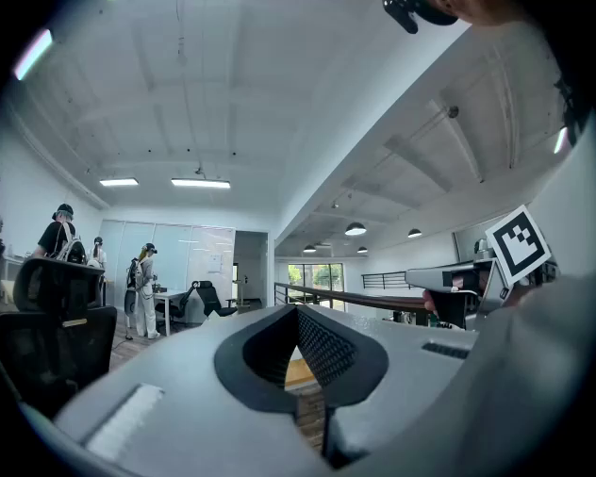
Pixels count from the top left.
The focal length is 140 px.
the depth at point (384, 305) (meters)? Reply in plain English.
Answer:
Approximately 0.78 metres.
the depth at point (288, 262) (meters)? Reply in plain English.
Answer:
6.87 metres from the camera.
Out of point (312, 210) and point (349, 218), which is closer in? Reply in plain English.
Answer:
Closer: point (312, 210)
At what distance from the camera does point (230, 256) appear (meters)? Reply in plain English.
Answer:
The camera is 3.29 metres from point (230, 256).
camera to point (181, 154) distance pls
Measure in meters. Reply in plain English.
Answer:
Depth: 2.32 metres.
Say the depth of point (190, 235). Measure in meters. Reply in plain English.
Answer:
Depth: 3.02 metres.
